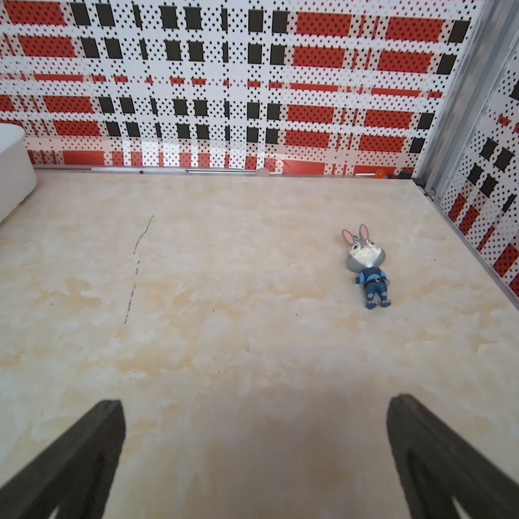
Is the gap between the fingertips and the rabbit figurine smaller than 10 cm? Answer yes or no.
no

